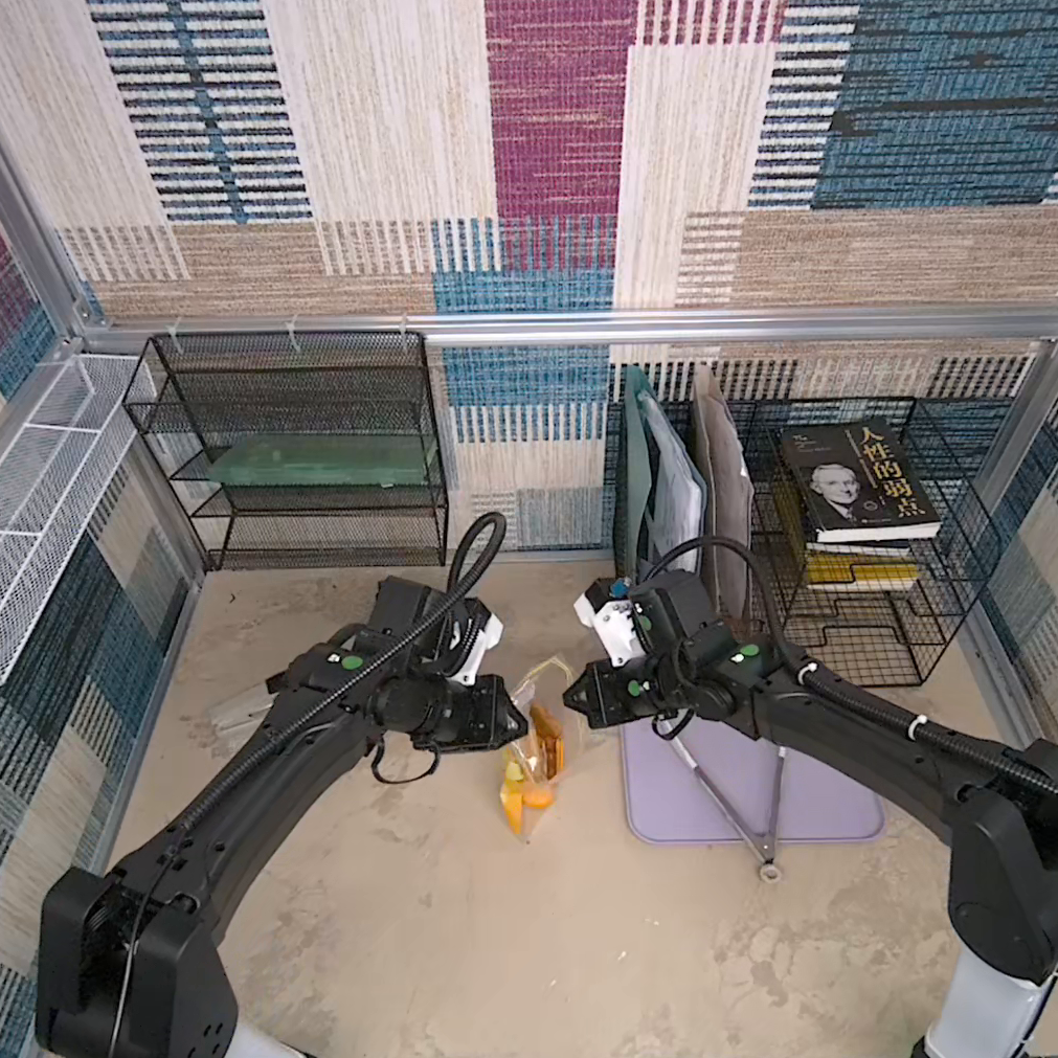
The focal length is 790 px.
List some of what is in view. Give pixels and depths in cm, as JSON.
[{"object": "black wire shelf rack", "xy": [285, 450], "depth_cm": 98.8}, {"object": "yellow book", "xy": [850, 566], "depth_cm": 92.3}, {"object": "black portrait book", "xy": [856, 484], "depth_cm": 99.6}, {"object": "black wire file organizer", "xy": [892, 515], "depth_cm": 95.4}, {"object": "brown envelope folder", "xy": [724, 511], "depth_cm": 102.4}]
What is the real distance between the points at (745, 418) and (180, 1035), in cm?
96.4
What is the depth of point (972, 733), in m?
1.039
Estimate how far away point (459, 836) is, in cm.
94.5
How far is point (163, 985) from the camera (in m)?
0.419
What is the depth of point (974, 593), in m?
1.254
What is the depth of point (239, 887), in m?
0.471
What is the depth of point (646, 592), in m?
0.706
